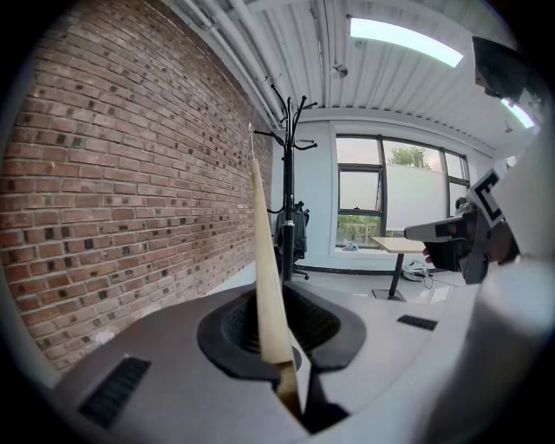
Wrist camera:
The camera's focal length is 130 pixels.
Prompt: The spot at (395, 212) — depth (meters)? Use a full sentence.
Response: The spot at (395, 212) sits 2.142 m from the camera.

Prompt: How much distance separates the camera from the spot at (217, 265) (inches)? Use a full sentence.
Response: The spot at (217, 265) is at a depth of 42.1 in.

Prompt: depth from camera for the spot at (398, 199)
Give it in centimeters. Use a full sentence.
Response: The distance between the lens and the spot at (398, 199) is 212.0 cm.

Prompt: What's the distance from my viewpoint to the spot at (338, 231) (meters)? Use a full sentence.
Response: The distance between the lens and the spot at (338, 231) is 2.508 m.

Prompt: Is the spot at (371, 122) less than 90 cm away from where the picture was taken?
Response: no

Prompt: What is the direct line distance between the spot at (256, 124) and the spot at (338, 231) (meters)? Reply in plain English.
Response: Straight-line distance, the spot at (256, 124) to the spot at (338, 231): 2.415 m.

